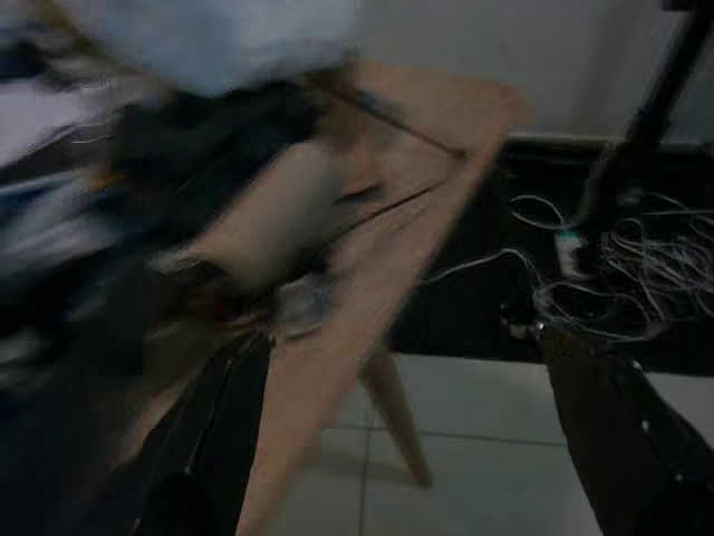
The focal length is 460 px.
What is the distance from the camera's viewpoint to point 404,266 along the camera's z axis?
24.2 centimetres

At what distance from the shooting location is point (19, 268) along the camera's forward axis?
0.18 m

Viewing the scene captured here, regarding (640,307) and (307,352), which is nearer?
(307,352)

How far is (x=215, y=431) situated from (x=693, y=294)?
55.84 inches

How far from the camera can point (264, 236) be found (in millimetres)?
206

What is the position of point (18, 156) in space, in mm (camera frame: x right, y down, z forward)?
(-156, -50, 208)

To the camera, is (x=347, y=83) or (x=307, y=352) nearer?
(x=307, y=352)

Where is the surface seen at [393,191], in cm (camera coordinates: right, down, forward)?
(1.9, -4.8, 28.9)

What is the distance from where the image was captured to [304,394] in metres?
0.19

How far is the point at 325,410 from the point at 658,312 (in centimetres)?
122.5

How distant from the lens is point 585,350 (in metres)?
0.09

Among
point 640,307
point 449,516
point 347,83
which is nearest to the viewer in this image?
point 347,83

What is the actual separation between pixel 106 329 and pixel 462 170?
0.762ft

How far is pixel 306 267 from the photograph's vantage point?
0.747 feet

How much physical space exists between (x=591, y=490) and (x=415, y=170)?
0.805 feet

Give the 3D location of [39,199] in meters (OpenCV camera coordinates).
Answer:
(-0.140, -0.030, 0.198)

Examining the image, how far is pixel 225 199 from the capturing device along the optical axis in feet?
0.74

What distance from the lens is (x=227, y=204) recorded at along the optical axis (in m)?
0.22

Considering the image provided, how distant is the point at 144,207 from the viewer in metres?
0.20

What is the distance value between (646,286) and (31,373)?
1352mm

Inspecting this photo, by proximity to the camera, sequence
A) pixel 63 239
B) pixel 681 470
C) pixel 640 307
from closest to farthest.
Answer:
pixel 681 470, pixel 63 239, pixel 640 307

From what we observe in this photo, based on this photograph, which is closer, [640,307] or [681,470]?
[681,470]

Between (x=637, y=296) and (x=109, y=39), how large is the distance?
4.226 feet
